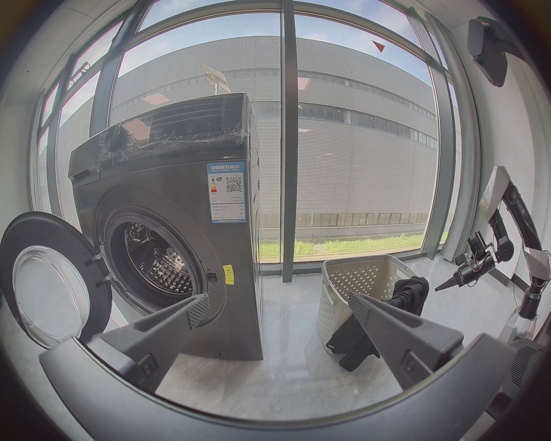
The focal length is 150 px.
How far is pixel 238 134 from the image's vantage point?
220 mm

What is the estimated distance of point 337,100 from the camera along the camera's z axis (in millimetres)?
702

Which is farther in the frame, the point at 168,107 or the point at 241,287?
the point at 241,287

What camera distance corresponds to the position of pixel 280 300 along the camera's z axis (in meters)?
0.815

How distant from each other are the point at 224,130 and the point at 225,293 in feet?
1.151

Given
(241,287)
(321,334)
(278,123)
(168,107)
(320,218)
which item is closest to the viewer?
(168,107)

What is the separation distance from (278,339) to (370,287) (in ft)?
1.709

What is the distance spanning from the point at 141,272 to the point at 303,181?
92.1 cm

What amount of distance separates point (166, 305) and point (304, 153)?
38.11 inches

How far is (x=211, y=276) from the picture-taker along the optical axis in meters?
0.323

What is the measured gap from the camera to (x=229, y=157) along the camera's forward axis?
239mm

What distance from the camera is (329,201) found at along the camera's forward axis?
0.944m

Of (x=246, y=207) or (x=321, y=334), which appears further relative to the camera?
(x=321, y=334)

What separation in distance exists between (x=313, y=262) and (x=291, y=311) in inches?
17.52

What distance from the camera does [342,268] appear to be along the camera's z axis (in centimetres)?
60.8

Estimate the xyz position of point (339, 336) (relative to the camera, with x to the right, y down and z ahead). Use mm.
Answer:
(211, 381, 389)

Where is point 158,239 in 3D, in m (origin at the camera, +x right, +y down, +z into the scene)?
(-0.549, 0.092, 0.591)

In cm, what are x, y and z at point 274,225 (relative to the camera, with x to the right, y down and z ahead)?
(-0.7, 3.4, 95.8)

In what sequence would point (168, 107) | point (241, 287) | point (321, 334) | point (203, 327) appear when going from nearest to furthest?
1. point (168, 107)
2. point (241, 287)
3. point (203, 327)
4. point (321, 334)

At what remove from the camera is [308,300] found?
2.647 feet

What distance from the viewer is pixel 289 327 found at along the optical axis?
2.081ft

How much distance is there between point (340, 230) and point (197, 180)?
0.996 meters

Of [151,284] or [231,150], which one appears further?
[151,284]
